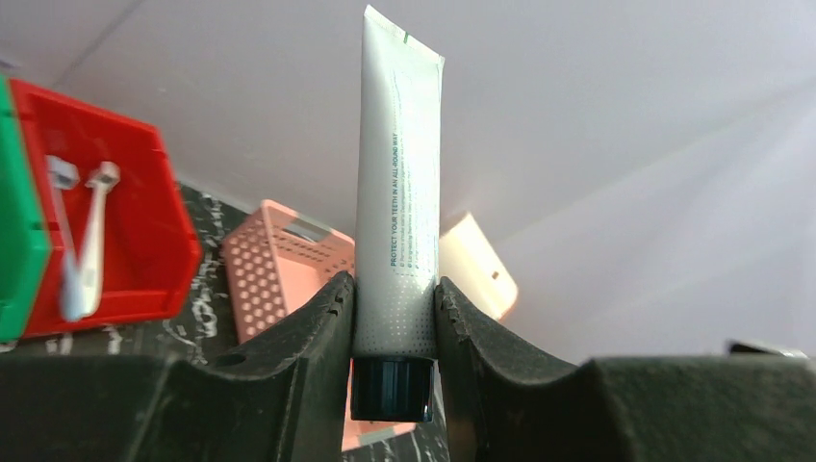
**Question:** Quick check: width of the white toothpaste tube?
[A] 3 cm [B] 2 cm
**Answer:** [A]

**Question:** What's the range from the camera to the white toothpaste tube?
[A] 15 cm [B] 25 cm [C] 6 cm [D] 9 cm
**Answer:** [A]

